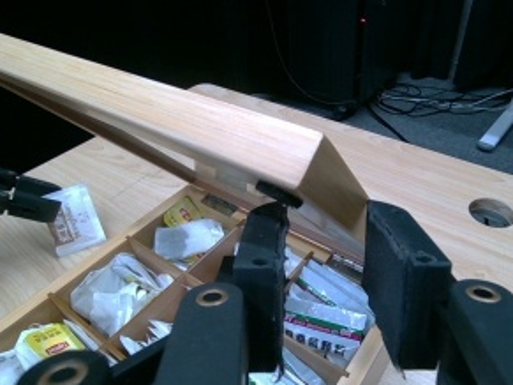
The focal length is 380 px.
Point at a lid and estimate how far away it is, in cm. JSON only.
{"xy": [245, 147], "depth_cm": 8.4}
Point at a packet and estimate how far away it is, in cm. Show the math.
Position in the image: (78, 232)
Opposite edges: (62, 189), (82, 250)
Apparent size = sqrt((82 - 62)^2 + (250 - 189)^2) = 64 px
True size: about 6.7 cm
Distance = focal length * true size / apparent size = 380 * 6.7 / 64 = 39.8 cm
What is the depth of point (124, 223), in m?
0.440
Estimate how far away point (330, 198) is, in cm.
9.2
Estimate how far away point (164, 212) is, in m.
0.343
